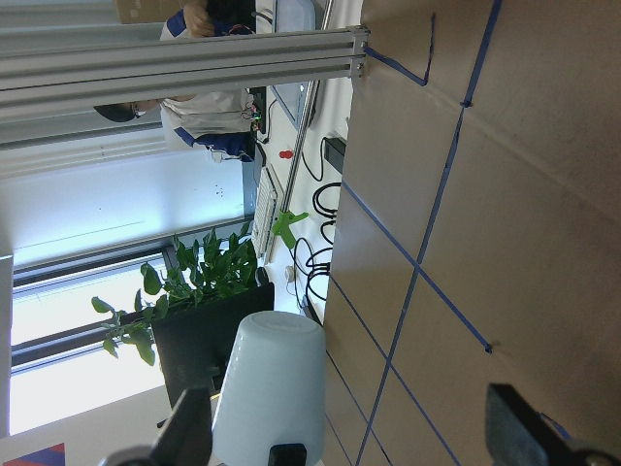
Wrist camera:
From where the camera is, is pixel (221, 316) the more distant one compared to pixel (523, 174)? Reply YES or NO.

YES

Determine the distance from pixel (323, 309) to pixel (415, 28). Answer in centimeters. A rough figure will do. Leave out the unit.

78

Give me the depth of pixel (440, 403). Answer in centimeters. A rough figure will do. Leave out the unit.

70

